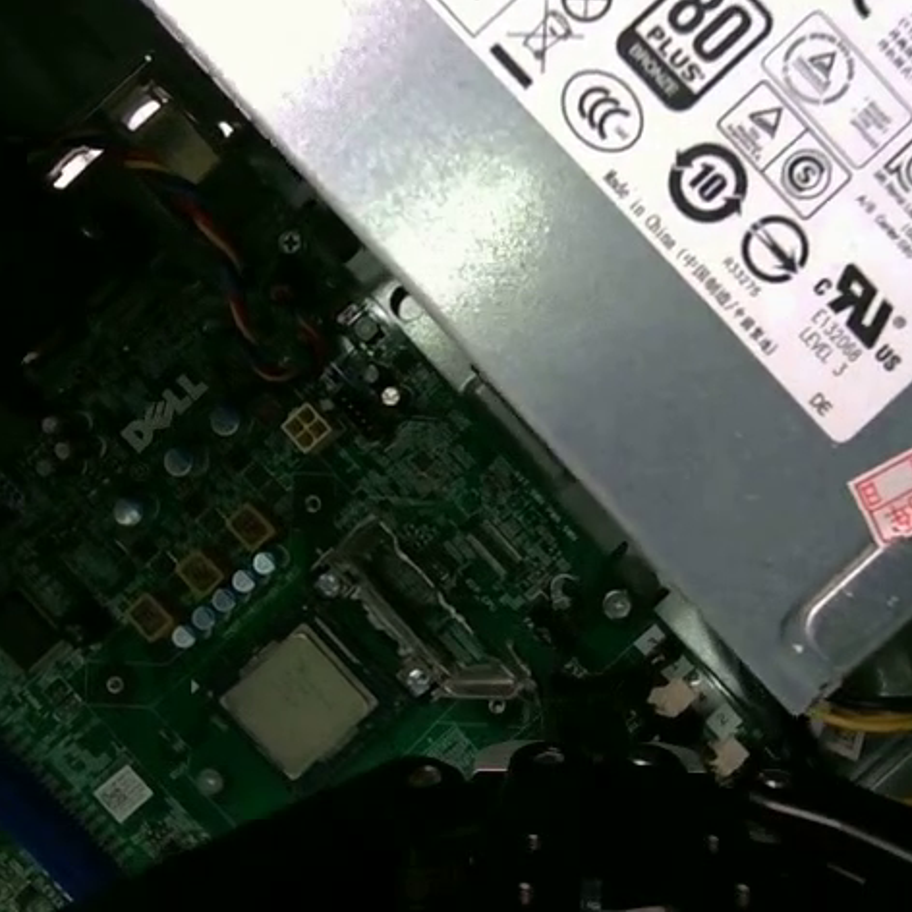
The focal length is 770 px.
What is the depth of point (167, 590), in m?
0.21
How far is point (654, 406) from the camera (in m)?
0.07
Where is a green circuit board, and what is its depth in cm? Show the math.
Position in the image: (74, 636)
Edges: (41, 779), (460, 399)
Apparent size = √((460 - 41)² + (779 - 399)²) = 566 px
Actual size ≈ 15.8 cm
Depth = focal length · actual size / apparent size = 770 · 15.8 / 566 = 21.5 cm
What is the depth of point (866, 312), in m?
0.07
